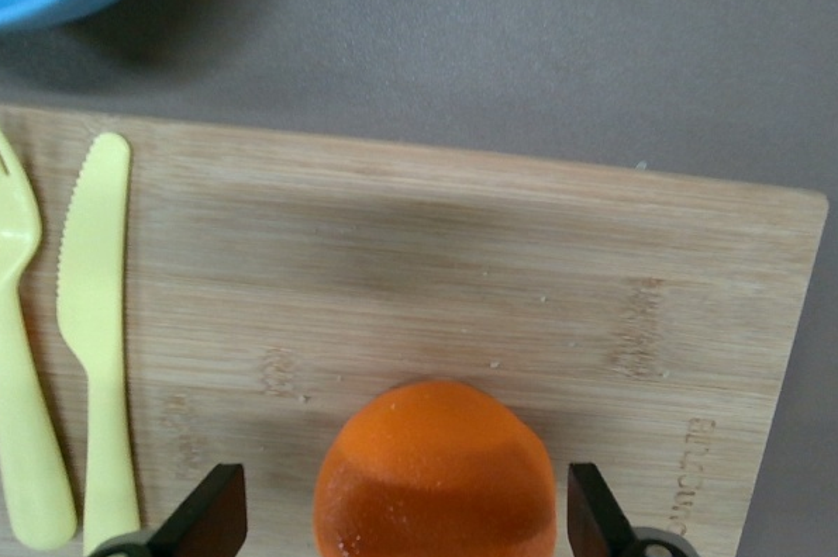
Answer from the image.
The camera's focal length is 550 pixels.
The wooden cutting board at (311,273) sits on which side of the fingers, left or right?
Left.
What is the separation between the fingertips and the orange at (433,501)? Round it. Spell it out.
Two centimetres.
Give the depth of the wooden cutting board at (311,273) relative to the camera. Round it. Spell it out.
Eighteen centimetres.
